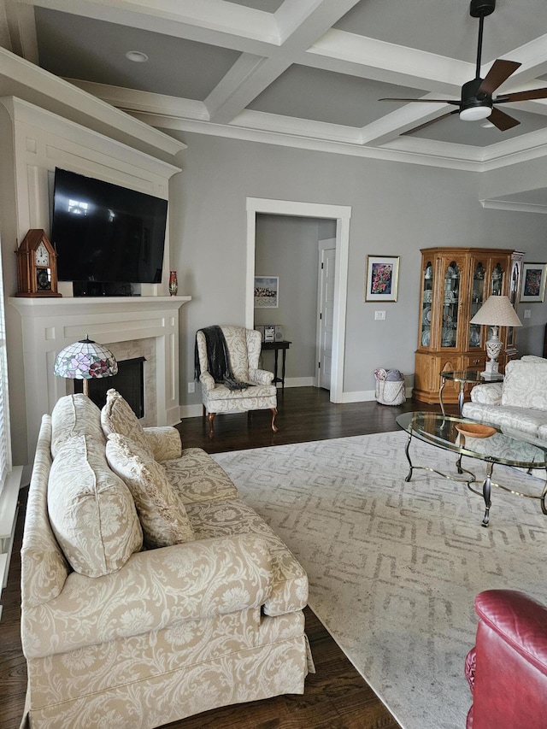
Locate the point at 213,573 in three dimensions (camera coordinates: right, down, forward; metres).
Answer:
(-0.20, 0.68, 1.63)

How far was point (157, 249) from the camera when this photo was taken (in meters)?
4.89

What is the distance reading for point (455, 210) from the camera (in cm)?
692

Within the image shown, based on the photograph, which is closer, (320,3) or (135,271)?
(320,3)

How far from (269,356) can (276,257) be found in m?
1.42

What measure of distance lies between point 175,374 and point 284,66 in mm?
3077

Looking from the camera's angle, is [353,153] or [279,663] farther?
[353,153]

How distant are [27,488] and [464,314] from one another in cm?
562

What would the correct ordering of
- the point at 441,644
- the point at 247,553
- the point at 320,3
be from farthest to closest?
the point at 320,3 > the point at 441,644 > the point at 247,553

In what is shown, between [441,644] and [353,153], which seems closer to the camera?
[441,644]

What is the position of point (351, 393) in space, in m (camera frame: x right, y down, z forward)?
(1.04, 0.39, 6.64)

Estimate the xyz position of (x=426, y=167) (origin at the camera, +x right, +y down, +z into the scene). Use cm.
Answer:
(202, -259, 661)

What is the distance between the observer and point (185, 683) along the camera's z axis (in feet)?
5.55

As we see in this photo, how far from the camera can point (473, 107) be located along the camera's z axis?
10.6ft

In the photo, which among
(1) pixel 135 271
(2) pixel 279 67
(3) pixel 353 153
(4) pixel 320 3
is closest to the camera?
(4) pixel 320 3

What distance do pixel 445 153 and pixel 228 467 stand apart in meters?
4.97

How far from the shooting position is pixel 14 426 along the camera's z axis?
11.4 feet

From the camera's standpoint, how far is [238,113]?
488 cm

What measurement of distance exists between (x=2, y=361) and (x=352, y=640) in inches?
97.4

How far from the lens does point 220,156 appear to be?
543 cm

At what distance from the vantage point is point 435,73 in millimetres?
4016

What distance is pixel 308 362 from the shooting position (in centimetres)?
761

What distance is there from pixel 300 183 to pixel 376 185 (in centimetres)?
109
